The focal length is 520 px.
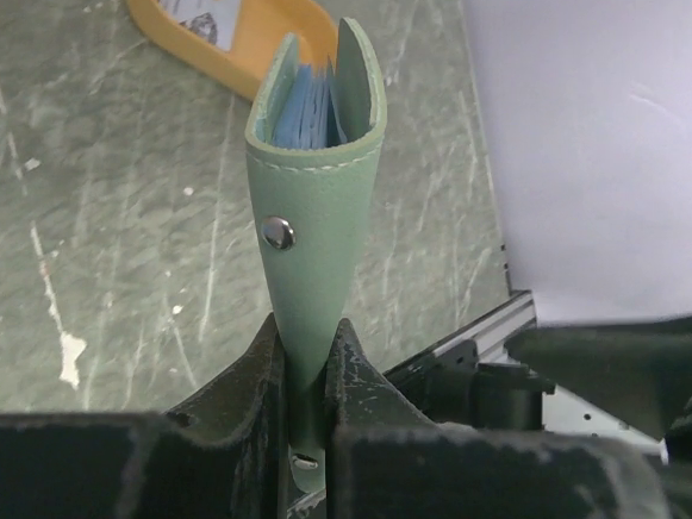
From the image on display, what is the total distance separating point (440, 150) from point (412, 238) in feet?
0.44

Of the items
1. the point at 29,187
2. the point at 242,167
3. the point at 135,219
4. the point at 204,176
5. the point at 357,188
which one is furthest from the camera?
the point at 242,167

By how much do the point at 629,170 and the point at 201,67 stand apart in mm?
560

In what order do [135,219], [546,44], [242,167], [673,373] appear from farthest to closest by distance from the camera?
1. [546,44]
2. [242,167]
3. [135,219]
4. [673,373]

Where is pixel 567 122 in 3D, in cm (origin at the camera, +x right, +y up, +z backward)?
(30.9, 19.2, -72.0)

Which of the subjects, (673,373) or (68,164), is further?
(68,164)

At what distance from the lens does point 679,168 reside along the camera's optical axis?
64.1 cm

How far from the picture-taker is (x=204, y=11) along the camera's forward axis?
1.296 feet

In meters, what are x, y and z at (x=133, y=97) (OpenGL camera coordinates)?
(-0.160, 0.123, -0.384)

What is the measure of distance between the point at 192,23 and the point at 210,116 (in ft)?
0.24

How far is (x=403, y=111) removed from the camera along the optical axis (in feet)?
2.02

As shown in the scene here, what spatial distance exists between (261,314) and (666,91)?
562mm

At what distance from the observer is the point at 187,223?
0.41m

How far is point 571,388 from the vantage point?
161mm

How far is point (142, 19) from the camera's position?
0.37 m

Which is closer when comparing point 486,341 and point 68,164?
point 68,164

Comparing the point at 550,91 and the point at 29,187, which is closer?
the point at 29,187

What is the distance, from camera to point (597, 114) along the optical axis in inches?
27.26

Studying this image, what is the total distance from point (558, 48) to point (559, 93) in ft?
0.20

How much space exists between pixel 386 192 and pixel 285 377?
1.658 feet

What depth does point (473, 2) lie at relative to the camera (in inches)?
30.52

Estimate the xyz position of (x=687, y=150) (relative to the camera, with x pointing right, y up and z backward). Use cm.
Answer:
(41.8, 13.3, -63.1)

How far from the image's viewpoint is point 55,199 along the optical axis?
34.2 centimetres
